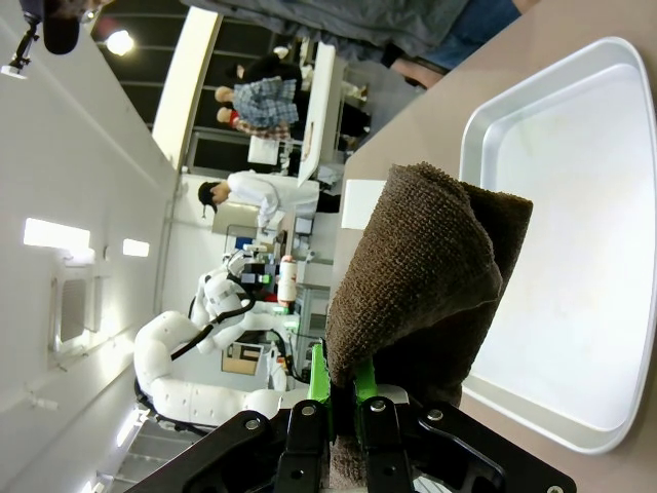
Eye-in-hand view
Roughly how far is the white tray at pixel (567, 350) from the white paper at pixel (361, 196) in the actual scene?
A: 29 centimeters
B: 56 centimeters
B
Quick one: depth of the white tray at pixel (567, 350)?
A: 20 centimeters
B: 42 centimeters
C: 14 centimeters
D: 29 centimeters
D
